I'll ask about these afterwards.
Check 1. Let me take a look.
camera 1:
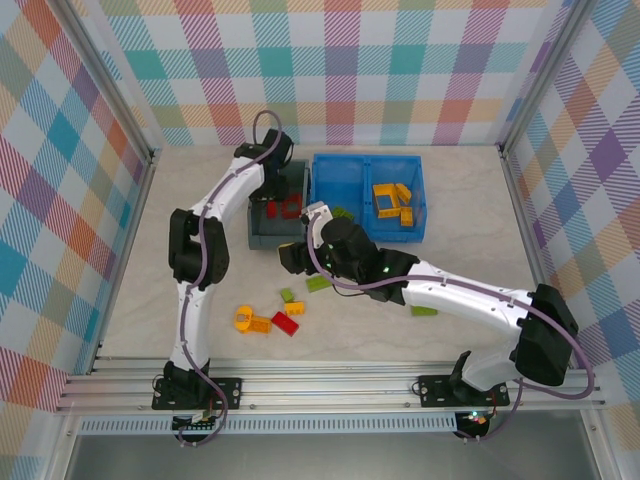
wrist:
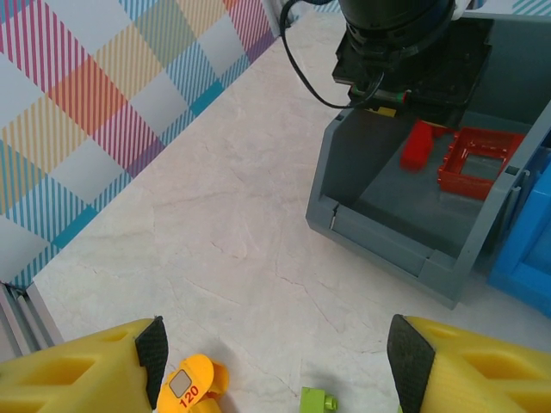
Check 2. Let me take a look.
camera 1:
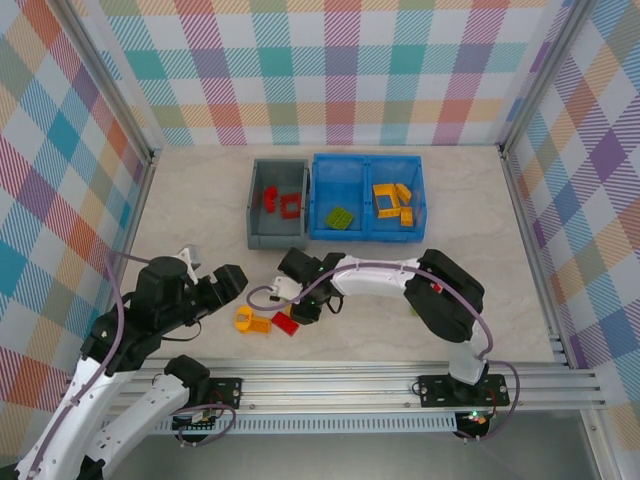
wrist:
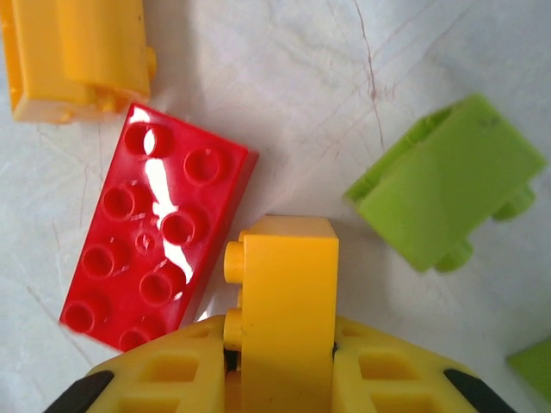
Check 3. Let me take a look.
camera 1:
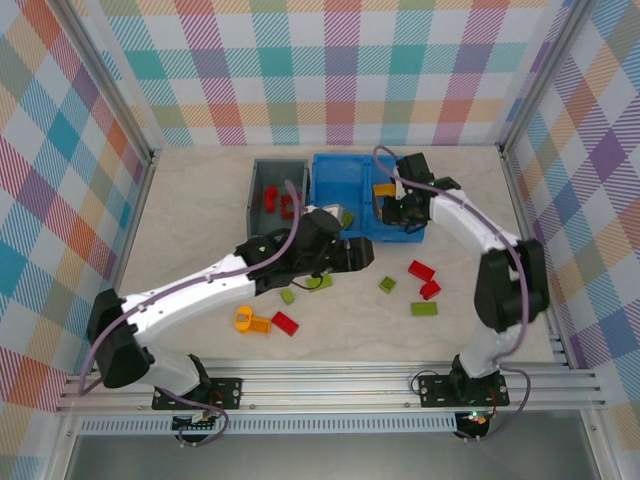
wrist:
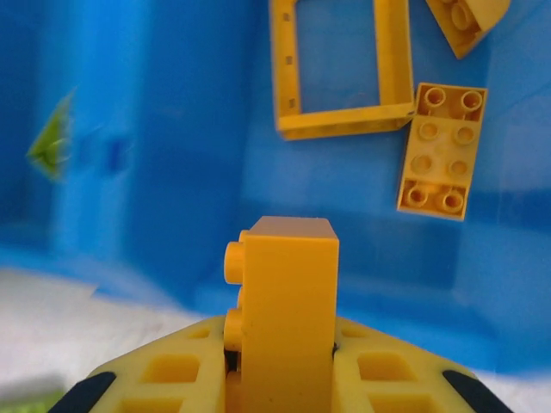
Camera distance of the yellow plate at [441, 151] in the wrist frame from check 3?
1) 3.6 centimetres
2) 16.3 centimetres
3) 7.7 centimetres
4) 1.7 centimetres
2

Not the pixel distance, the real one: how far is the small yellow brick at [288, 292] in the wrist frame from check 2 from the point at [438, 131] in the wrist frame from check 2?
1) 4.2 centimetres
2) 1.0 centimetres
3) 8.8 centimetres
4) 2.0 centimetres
1

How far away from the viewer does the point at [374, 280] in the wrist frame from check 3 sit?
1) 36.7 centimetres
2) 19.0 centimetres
2

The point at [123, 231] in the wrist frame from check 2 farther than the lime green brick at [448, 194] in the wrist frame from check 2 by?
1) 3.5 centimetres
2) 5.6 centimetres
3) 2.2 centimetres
3

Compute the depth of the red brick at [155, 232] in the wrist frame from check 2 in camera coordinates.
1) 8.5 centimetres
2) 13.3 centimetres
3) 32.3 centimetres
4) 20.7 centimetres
1

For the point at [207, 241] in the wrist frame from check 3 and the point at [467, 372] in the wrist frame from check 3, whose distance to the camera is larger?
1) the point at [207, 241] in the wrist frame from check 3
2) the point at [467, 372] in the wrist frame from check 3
1

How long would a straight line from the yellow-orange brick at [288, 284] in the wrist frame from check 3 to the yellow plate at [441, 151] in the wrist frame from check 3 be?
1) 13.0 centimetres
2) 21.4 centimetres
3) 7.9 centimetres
1

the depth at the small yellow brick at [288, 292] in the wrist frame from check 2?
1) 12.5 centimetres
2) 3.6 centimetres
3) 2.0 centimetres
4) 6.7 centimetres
4

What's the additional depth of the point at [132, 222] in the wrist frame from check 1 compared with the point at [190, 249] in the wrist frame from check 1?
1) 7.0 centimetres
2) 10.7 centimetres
1

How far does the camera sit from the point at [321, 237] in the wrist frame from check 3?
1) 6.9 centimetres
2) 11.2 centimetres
1

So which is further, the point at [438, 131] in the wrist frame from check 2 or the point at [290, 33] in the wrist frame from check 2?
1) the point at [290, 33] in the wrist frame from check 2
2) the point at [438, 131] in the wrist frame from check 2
1

